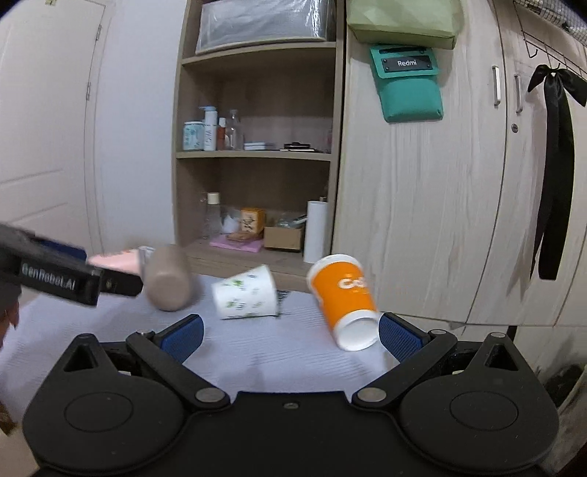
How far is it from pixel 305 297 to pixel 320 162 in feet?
1.92

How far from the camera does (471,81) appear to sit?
40.6 cm

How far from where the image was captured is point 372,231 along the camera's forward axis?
588 mm

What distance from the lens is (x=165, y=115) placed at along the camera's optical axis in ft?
3.43

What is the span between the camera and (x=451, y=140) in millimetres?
471

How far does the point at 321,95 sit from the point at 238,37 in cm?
35.9

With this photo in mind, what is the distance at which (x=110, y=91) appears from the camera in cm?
104.3

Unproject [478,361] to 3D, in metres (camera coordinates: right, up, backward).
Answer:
(0.055, -0.032, -0.063)

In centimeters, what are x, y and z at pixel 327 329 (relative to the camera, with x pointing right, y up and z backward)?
(4.9, -10.3, -36.8)

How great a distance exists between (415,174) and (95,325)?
2.112 ft

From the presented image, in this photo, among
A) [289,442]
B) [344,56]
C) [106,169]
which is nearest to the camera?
[289,442]

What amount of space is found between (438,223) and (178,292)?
53.2 centimetres

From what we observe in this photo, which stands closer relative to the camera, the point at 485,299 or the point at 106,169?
the point at 485,299

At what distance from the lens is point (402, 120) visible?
48.5 centimetres

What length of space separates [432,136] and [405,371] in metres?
0.57

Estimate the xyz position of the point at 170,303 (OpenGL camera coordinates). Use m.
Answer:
(-0.174, -0.069, -0.361)

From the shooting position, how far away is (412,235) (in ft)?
1.85

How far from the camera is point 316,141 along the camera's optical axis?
867mm

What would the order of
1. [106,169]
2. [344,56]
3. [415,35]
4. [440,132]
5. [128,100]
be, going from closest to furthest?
[415,35] < [440,132] < [344,56] < [128,100] < [106,169]

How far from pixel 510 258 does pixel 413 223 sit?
282 mm

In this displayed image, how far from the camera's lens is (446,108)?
1.473ft

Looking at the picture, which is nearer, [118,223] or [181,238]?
[181,238]

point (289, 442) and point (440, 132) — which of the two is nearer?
point (289, 442)
